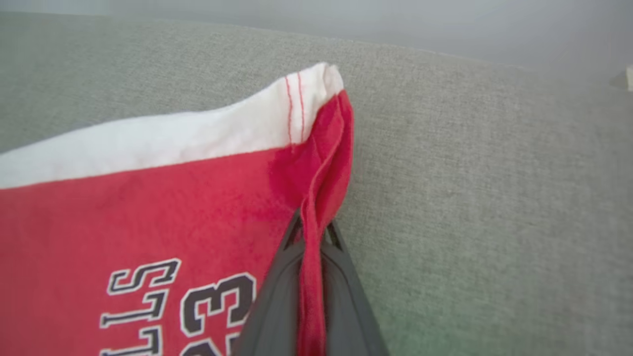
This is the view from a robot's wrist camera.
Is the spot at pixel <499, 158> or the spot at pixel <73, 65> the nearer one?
the spot at pixel <499, 158>
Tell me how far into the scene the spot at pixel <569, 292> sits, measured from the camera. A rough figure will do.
4 in
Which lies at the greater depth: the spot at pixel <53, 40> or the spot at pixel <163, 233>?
the spot at pixel <53, 40>
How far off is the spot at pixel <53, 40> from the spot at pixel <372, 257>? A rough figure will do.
11 in
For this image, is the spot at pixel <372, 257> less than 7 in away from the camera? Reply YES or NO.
YES
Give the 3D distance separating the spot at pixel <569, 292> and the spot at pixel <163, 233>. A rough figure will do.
6 in
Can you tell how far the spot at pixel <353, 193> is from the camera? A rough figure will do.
4 in
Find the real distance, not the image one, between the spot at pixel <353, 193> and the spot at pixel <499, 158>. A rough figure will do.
3 in
